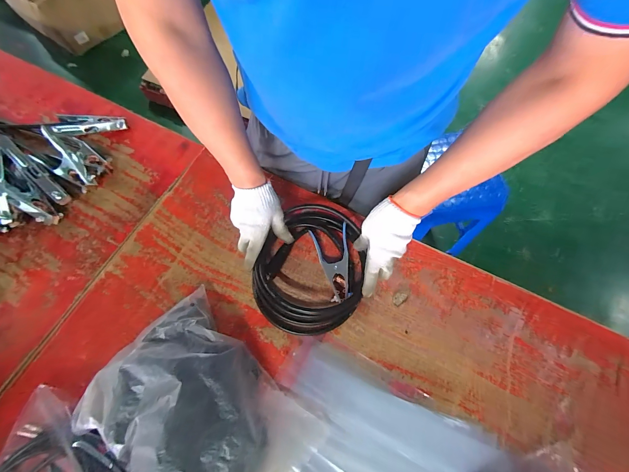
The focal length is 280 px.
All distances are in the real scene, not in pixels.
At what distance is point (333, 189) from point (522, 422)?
1.756 ft

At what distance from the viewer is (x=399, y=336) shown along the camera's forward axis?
0.521 meters

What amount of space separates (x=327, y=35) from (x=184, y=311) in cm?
45.8

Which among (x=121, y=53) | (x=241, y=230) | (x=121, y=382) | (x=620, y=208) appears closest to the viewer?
(x=121, y=382)

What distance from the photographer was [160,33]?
0.316 metres

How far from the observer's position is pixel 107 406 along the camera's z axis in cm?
39.7

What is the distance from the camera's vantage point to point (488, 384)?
0.494 metres

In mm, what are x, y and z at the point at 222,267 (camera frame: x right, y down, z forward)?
(-186, 63, 562)

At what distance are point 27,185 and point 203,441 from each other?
618 mm

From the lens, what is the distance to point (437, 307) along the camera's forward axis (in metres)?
0.540

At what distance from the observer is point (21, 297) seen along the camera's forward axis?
52.6 cm

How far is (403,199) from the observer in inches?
17.28

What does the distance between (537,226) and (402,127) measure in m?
1.489

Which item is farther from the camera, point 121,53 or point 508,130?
point 121,53

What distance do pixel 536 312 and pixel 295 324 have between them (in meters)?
0.461

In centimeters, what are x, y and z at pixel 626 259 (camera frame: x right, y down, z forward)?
(157.8, 12.1, 141.1)

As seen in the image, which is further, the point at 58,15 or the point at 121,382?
the point at 58,15

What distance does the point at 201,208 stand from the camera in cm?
60.6

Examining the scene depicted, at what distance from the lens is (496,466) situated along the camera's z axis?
0.438m

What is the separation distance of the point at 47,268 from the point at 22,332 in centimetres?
11.8

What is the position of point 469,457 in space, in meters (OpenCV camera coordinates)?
(0.249, 0.355, 0.448)

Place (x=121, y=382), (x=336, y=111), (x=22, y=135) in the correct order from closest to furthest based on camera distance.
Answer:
(x=336, y=111) < (x=121, y=382) < (x=22, y=135)

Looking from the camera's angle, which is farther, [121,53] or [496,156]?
[121,53]
